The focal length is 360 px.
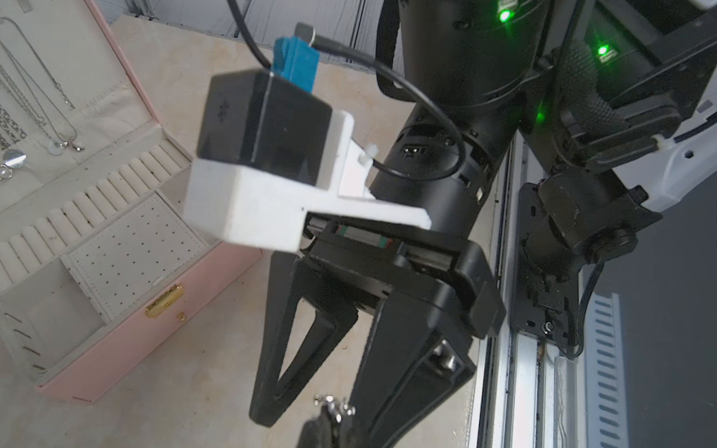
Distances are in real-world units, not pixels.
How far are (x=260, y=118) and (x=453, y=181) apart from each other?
0.11 meters

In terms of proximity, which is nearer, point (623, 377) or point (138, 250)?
point (138, 250)

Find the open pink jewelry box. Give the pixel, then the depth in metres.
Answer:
[129, 348], 0.324 metres

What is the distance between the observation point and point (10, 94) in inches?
11.69

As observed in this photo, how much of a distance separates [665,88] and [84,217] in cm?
46.8

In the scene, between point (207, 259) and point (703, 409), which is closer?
point (207, 259)

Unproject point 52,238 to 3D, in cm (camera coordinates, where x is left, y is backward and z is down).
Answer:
(31.4, -33.7, 1.5)

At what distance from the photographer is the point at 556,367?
40.5cm

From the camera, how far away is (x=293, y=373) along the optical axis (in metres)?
0.18

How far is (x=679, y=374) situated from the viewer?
0.42 m

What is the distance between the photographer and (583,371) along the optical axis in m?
0.41

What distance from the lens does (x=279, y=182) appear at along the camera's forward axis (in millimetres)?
97

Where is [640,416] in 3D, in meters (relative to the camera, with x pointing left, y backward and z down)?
(-0.279, -0.391, 0.180)

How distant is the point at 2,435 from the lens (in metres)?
0.30

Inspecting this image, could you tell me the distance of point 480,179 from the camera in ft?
0.60

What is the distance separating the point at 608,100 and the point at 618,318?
34.9 cm

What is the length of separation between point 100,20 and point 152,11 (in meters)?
0.42

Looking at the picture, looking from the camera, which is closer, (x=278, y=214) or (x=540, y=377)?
(x=278, y=214)
